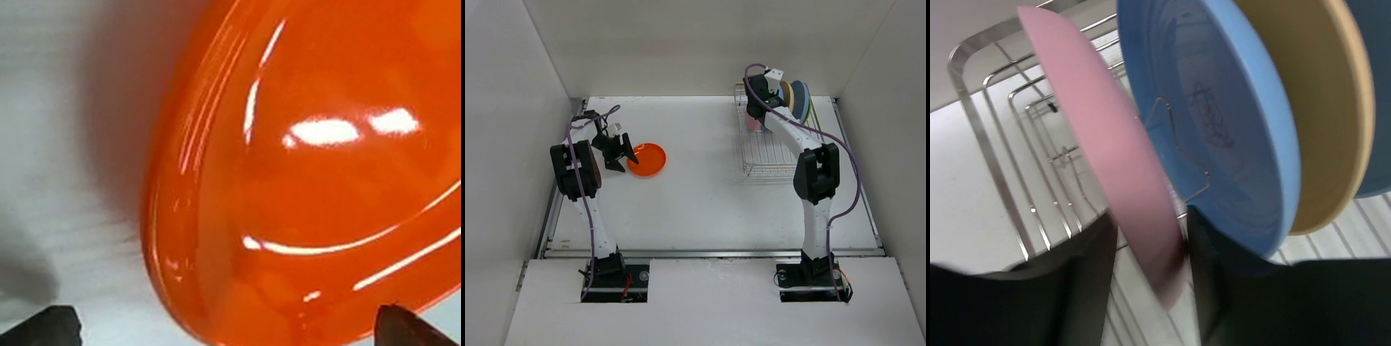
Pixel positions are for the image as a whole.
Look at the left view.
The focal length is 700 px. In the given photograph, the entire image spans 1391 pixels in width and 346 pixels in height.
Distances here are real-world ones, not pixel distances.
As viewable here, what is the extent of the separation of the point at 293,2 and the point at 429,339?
0.063 metres

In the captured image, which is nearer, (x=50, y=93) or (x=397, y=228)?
(x=50, y=93)

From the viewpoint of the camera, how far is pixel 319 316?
186 mm

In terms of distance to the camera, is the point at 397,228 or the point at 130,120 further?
the point at 397,228

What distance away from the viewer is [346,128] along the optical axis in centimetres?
15.5

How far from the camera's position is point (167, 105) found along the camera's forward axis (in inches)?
4.83

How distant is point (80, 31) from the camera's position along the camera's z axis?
4.39 inches

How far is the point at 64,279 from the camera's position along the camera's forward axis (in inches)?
5.74

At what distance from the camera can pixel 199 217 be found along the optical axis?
0.141 m

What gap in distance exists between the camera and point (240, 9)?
0.113 m

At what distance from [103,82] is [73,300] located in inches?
2.18

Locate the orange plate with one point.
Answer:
(440, 75)

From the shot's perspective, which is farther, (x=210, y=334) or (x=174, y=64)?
(x=210, y=334)

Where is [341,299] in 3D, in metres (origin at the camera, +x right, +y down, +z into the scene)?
(0.031, 0.035, 0.190)

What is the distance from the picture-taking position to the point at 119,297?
6.26 inches

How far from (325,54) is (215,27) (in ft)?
0.104

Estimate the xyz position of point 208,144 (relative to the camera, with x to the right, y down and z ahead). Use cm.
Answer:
(-0.4, -0.5, 13.0)

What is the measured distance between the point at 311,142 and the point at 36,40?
65 millimetres
